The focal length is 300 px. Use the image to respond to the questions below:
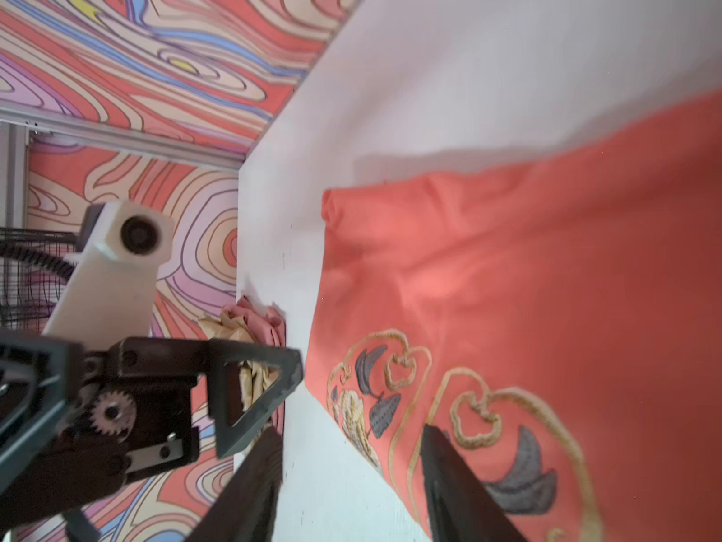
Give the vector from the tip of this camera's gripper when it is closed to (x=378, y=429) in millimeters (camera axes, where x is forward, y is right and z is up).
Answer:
(76, 14, -33)

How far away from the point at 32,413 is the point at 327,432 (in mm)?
242

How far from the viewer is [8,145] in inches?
19.54

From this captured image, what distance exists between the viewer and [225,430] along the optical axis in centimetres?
18.8

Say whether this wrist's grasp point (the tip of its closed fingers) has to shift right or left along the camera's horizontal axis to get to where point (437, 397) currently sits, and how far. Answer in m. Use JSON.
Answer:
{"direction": "right", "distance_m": 0.041}

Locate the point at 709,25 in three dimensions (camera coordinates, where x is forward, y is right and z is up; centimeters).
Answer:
(9.6, 10.5, 6.9)

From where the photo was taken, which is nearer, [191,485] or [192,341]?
[192,341]

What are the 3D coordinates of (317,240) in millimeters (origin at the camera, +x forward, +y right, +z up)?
(329, -49, 31)

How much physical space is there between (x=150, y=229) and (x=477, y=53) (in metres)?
0.214

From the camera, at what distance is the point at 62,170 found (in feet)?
1.810

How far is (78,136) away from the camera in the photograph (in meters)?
0.550

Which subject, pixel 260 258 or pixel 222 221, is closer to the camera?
pixel 260 258

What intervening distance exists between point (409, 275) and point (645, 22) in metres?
0.128

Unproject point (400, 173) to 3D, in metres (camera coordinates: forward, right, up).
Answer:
(0.211, 0.027, 0.063)

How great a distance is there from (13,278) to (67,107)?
0.296m

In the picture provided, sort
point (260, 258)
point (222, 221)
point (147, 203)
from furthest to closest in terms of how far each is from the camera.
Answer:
1. point (222, 221)
2. point (147, 203)
3. point (260, 258)

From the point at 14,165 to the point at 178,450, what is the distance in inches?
25.57

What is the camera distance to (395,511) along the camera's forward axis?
213 mm

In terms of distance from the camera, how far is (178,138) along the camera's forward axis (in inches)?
24.71

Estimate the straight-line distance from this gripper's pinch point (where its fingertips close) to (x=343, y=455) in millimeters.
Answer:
208

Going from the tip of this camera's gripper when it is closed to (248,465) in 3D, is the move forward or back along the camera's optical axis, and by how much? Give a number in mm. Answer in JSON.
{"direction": "back", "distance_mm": 20}

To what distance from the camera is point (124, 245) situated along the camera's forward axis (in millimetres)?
175

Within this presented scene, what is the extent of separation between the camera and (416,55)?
0.202 meters

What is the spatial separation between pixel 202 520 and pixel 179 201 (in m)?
0.735

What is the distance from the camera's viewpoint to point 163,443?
0.577 feet

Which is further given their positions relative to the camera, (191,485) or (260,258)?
(191,485)

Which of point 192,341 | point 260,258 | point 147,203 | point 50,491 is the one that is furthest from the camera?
point 147,203
